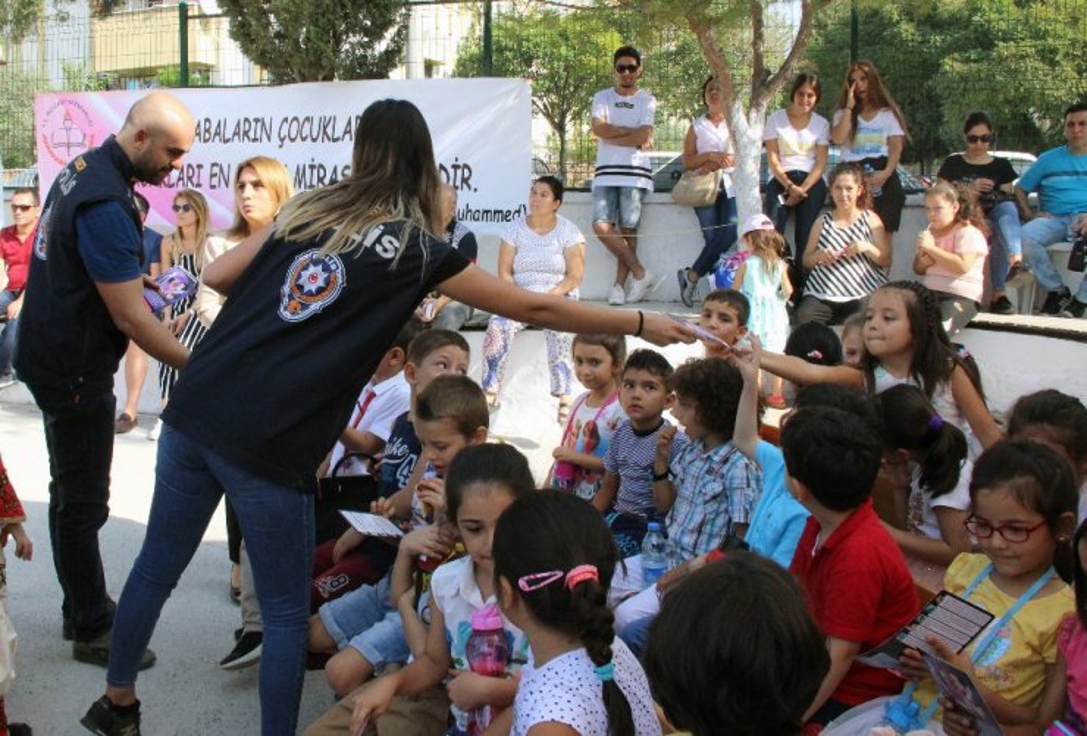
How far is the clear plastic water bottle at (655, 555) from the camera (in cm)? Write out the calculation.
Edge pixels: (650, 521), (656, 582)
True span ≈ 21.1 cm
Span in the image = sqrt((656 - 650)^2 + (582 - 521)^2) = 61 px
Focal length ≈ 1160 px
Distance from the camera = focal length * true span / span in the image = 1160 * 21.1 / 61 = 401.2 cm
